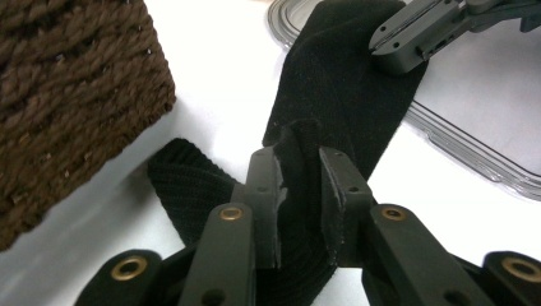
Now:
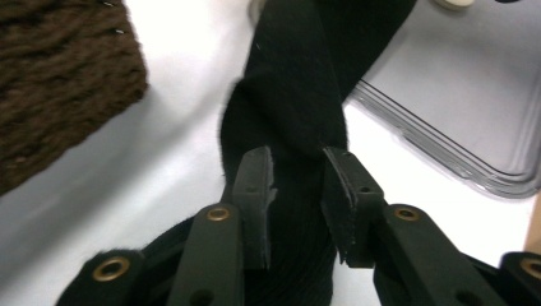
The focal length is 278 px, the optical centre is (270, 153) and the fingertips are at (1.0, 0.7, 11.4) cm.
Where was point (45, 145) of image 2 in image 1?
[86, 161]
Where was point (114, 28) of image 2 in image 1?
[144, 50]
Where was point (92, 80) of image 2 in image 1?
[126, 99]
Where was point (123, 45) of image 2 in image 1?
[152, 64]
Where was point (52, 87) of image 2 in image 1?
[93, 108]
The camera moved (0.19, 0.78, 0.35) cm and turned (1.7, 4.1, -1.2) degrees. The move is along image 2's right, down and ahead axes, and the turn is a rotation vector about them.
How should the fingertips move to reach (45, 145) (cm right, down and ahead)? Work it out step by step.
In image 1: (86, 161)
Lens distortion: small
Without the rotation = (86, 161) rotated by (-1.7, -4.1, 1.2) degrees = (55, 166)
Shift in y = 166 - 145 = 21 px
Pixels from centre = 166 - 153 = 13 px
Depth = (focal length × move down - pixels from centre × move ahead) / shift = (278 × 0.78 - 13 × 0.35) / 21 = (216.84 - 4.55) / 21 = 212.29 / 21 = 10.1 cm
Right of the camera = (x - centre x) × depth / focal length = (45 - 270) × 10.1 / 278 = -8.2 cm
Down from the camera = (y - centre y) × depth / focal length = (145 - 153) × 10.1 / 278 = -0.3 cm
From the fingertips = (right, down, depth) - fingertips = (-8.2, -0.3, 10.1) - (1.0, 0.7, 11.4) = (-9.2, -1.0, -1.3) cm
Between the fingers? no
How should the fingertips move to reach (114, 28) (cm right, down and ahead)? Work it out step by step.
In image 1: (144, 50)
Lens distortion: small
Without the rotation = (144, 50) rotated by (-1.7, -4.1, 1.2) degrees = (123, 53)
Shift in y = 53 - 28 = 25 px
Pixels from centre = 53 - 153 = -100 px
Depth = (focal length × move down - pixels from centre × move ahead) / shift = (278 × 0.78 - (-100) × 0.35) / 25 = (216.84 - (-35)) / 25 = 251.84 / 25 = 10.1 cm
Right of the camera = (x - centre x) × depth / focal length = (114 - 270) × 10.1 / 278 = -5.7 cm
Down from the camera = (y - centre y) × depth / focal length = (28 - 153) × 10.1 / 278 = -4.5 cm
From the fingertips = (right, down, depth) - fingertips = (-5.7, -4.5, 10.1) - (1.0, 0.7, 11.4) = (-6.7, -5.2, -1.3) cm
Between the fingers? no
